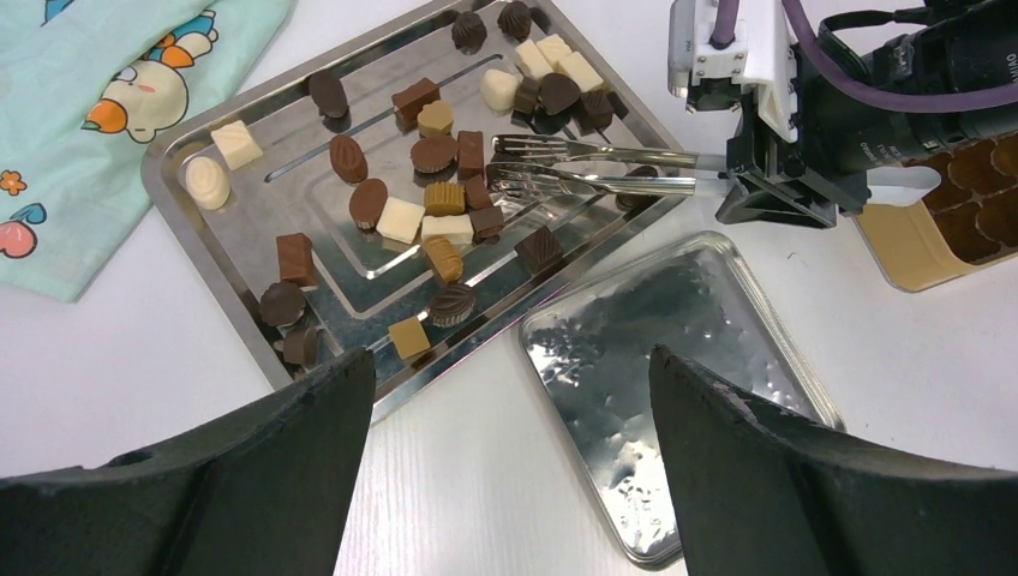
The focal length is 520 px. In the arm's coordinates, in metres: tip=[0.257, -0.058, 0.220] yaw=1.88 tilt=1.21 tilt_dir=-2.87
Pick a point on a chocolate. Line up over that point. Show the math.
Chocolate: pixel (348, 159)
Spot straight below the gripper: (482, 418)
Error right in the picture ≈ -0.100 m
Error up in the picture ≈ 0.180 m
Picture right, in the arm's axes = (cos(yaw), sin(yaw)) = (cos(1.88), sin(1.88)) = (-0.304, 0.953)
Picture up, in the arm's axes = (-sin(yaw), cos(yaw)) = (-0.953, -0.304)
Move = error right * picture right + error up * picture up = -0.100 * (-0.304, 0.953) + 0.180 * (-0.953, -0.304) = (-0.141, -0.150) m
Goal = tip + move = (0.257, -0.058) + (-0.141, -0.150) = (0.116, -0.208) m
Length of the move = sqrt((-0.141)^2 + (-0.150)^2) = 0.206 m
Already lined up (within 0.02 m)? 0.206 >= 0.02, so no
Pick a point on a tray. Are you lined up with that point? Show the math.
Tray: pixel (680, 300)
Spot straight below the gripper: (482, 418)
Error right in the picture ≈ 0.146 m
Error up in the picture ≈ 0.085 m
Picture right, in the arm's axes = (cos(yaw), sin(yaw)) = (cos(1.88), sin(1.88)) = (-0.304, 0.953)
Picture up, in the arm's axes = (-sin(yaw), cos(yaw)) = (-0.953, -0.304)
Move = error right * picture right + error up * picture up = 0.146 * (-0.304, 0.953) + 0.085 * (-0.953, -0.304) = (-0.125, 0.113) m
Goal = tip + move = (0.257, -0.058) + (-0.125, 0.113) = (0.132, 0.055) m
Length of the move = sqrt((-0.125)^2 + 0.113^2) = 0.169 m
Lined up (within 0.02 m)? 0.169 >= 0.02, so no
